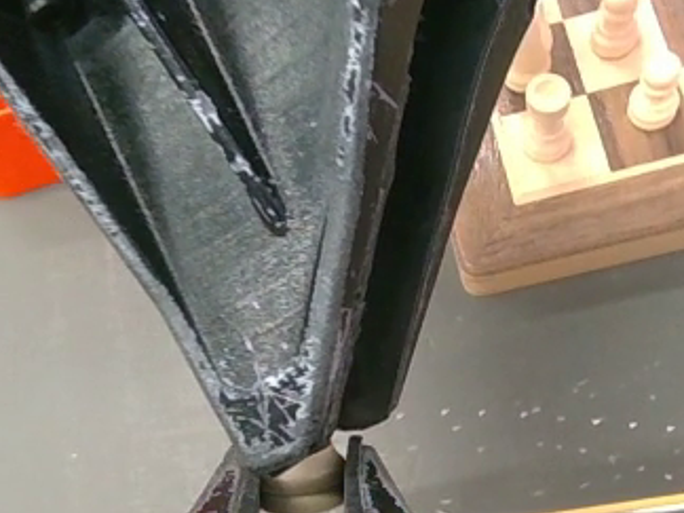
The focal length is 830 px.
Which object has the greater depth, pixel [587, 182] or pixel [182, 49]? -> Pixel [587, 182].
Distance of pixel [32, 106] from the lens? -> About 11.6 centimetres.
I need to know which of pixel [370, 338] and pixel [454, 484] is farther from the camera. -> Pixel [454, 484].
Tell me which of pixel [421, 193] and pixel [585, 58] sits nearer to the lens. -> Pixel [421, 193].
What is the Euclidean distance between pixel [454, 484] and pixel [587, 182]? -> About 11.1 centimetres.
